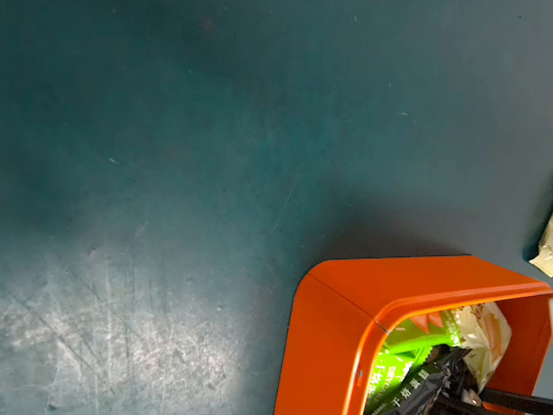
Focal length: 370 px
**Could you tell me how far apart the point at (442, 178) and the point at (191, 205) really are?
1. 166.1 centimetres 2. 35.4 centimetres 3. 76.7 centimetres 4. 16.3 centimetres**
4

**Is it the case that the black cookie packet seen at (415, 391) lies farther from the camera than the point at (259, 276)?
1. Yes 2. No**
1

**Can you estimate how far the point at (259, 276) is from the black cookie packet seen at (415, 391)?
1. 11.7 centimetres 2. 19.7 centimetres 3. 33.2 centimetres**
1

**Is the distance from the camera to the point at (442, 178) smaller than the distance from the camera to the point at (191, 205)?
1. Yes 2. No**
2

